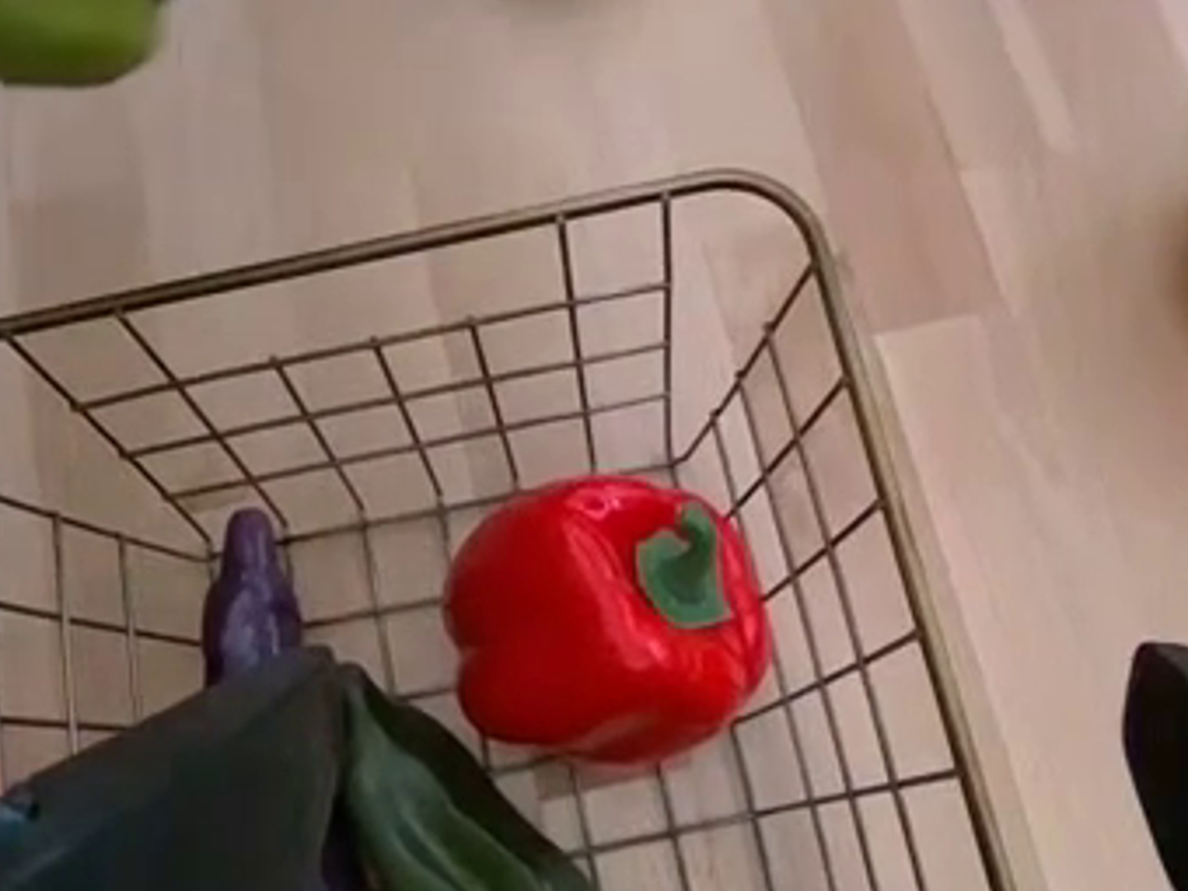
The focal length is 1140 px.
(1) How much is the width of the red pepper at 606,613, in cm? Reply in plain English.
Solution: The breadth of the red pepper at 606,613 is about 8.3 cm.
